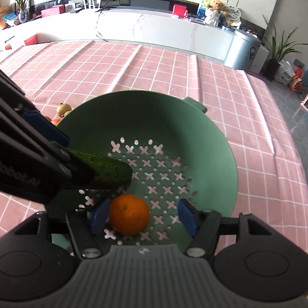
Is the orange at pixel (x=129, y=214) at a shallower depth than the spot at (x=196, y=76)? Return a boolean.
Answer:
True
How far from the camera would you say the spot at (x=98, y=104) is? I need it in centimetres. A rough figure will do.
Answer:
20
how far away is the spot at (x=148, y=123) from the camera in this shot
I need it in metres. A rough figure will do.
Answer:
0.24
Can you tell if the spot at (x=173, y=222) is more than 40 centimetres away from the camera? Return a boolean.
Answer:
False
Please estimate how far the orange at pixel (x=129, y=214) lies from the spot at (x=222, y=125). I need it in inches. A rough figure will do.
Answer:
10
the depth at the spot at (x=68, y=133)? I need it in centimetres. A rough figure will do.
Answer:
18
